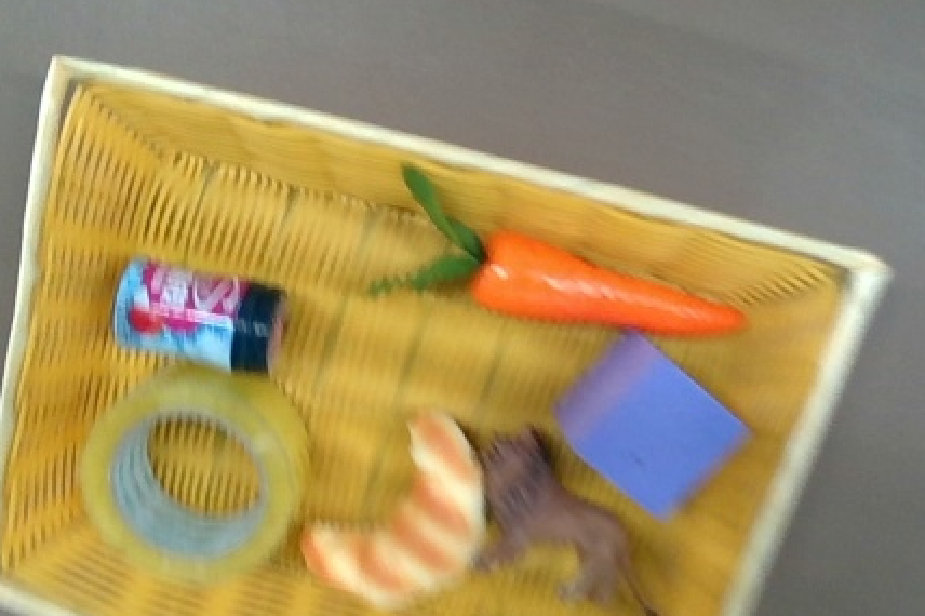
In real life, the one that is shorter in length out of the yellow basket @ (206, 178) and the tape is the tape.
For the yellow basket @ (206, 178) to end up where the tape @ (182, 543) is, the camera-frame move is 16 mm to the left, 195 mm down and 14 mm forward.
